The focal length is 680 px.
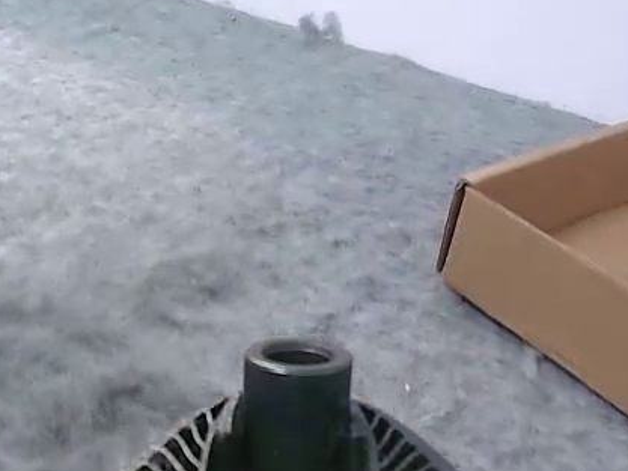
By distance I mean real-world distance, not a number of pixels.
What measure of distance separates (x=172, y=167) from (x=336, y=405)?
22.6 cm

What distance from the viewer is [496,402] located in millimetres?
205

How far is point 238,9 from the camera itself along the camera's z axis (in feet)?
1.758

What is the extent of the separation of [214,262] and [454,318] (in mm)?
91

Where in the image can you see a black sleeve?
[294, 464]

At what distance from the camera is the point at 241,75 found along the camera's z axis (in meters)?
0.419

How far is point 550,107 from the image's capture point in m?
0.415

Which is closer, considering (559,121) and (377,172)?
(377,172)

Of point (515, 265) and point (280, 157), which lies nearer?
point (515, 265)

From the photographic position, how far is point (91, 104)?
37.0 cm

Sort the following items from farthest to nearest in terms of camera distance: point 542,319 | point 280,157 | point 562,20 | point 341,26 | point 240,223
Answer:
1. point 341,26
2. point 562,20
3. point 280,157
4. point 240,223
5. point 542,319

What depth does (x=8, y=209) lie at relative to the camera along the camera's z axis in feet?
0.918

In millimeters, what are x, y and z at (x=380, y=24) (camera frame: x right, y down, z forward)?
(45, -142, 469)

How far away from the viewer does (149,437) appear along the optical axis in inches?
7.37

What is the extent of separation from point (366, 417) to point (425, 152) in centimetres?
24.9

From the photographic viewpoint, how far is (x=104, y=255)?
0.258 m

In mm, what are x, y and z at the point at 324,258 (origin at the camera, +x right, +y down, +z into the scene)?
(4, 9, 265)

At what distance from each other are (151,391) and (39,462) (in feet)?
0.116
